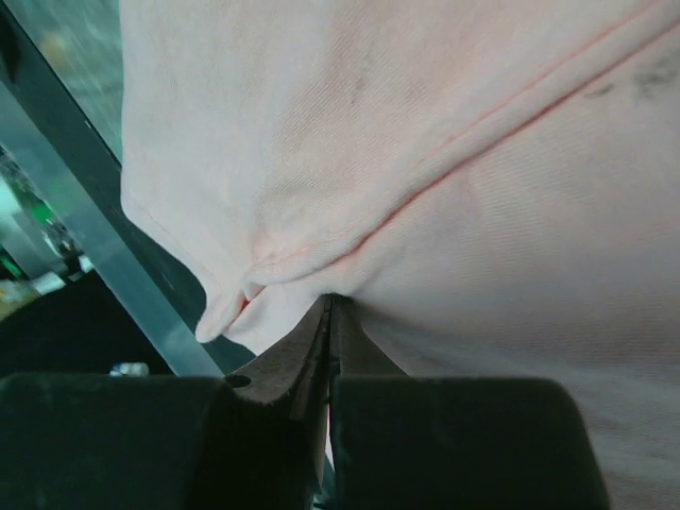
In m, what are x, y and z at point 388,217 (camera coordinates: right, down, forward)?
(0.010, -0.009, 0.110)

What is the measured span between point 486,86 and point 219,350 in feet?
1.03

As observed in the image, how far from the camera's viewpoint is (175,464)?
0.03 metres

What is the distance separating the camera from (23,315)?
100.6cm

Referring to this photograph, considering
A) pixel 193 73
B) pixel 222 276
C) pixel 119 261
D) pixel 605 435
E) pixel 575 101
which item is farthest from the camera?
pixel 119 261

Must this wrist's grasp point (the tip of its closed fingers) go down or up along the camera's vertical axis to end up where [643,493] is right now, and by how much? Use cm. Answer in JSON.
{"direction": "down", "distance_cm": 4.1}

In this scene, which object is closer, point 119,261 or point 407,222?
point 407,222

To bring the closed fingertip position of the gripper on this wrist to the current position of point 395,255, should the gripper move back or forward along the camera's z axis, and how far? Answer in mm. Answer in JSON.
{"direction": "back", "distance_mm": 36}

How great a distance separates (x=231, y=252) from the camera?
19.1 centimetres

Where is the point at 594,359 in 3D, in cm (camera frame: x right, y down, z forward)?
(5.4, 2.4, 9.1)

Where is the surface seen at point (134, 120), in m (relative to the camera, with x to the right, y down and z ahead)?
(-0.097, -0.060, 0.188)

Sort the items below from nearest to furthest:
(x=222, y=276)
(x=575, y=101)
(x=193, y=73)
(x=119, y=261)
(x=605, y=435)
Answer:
(x=575, y=101), (x=605, y=435), (x=193, y=73), (x=222, y=276), (x=119, y=261)

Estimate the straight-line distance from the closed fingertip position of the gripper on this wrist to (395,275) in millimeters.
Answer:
40

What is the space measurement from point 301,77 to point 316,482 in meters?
0.09

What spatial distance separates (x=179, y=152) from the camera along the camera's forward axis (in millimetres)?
178

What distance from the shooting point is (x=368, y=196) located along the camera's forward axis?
110mm

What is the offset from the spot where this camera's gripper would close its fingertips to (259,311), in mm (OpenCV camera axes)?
(-36, 9, 43)

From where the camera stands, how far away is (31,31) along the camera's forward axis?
0.785 feet

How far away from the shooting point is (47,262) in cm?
87.0

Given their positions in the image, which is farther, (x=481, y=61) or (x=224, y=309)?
(x=224, y=309)

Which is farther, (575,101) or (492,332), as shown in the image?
(492,332)

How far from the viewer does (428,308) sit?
115 mm

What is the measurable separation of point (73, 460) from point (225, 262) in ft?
0.57

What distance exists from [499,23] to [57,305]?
1200mm

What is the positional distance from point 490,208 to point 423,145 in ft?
0.07

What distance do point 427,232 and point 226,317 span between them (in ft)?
0.48

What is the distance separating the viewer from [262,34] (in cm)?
10.8
